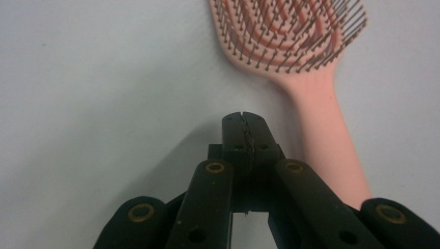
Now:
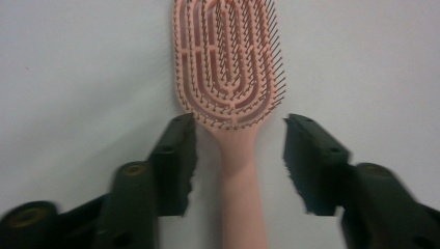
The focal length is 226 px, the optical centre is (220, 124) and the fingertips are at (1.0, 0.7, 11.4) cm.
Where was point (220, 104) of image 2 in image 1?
[281, 47]
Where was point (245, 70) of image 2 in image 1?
[301, 6]
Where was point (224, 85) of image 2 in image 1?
[281, 25]
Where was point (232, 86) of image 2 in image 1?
[291, 25]
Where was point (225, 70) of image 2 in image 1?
[278, 9]
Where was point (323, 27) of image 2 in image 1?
out of view
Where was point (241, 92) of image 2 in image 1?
[303, 30]
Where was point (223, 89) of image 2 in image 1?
[280, 30]
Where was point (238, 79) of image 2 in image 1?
[295, 17]
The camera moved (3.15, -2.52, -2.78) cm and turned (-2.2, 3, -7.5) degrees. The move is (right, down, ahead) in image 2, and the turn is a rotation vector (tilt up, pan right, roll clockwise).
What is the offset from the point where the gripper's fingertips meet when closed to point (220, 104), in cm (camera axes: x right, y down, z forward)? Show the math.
Same point in image 1: (281, 47)
Lens distortion: small
Without the rotation = (281, 47) rotated by (2.2, -3, 7.5) degrees = (279, 46)
Shift in x = 279 − 220 = 59 px
Pixels from centre = 279 − 220 = 59 px
Depth = (focal length × move right − pixels from centre × move ahead) ÷ shift = (226 × 3.15 − 59 × (-2.78)) ÷ 59 = (711.9 − (-164.02)) ÷ 59 = 875.92 ÷ 59 = 14.8 cm
Right of the camera = (x − centre x) × depth ÷ focal length = (220 − 220) × 14.8 ÷ 226 = 0.0 cm
Down from the camera = (y − centre y) × depth ÷ focal length = (104 − 124) × 14.8 ÷ 226 = -1.3 cm
From the fingertips = (right, down, depth) − fingertips = (0.0, -1.3, 14.8) − (1.0, 0.7, 11.4) = (-1.0, -2.0, 3.4) cm
Is that point where the fingertips would close? no
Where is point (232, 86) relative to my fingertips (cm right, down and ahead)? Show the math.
Same point in image 1: (291, 25)
Lens distortion: small
Without the rotation = (291, 25) rotated by (2.2, -3, 7.5) degrees = (292, 26)
Shift in x = 292 − 232 = 60 px
Pixels from centre = 292 − 220 = 72 px
Depth = (focal length × move right − pixels from centre × move ahead) ÷ shift = (226 × 3.15 − 72 × (-2.78)) ÷ 60 = (711.9 − (-200.16)) ÷ 60 = 912.06 ÷ 60 = 15.2 cm
Right of the camera = (x − centre x) × depth ÷ focal length = (232 − 220) × 15.2 ÷ 226 = 0.8 cm
Down from the camera = (y − centre y) × depth ÷ focal length = (86 − 124) × 15.2 ÷ 226 = -2.6 cm
From the fingertips = (right, down, depth) − fingertips = (0.8, -2.6, 15.2) − (1.0, 0.7, 11.4) = (-0.2, -3.3, 3.8) cm
Is that point where the fingertips would close? no
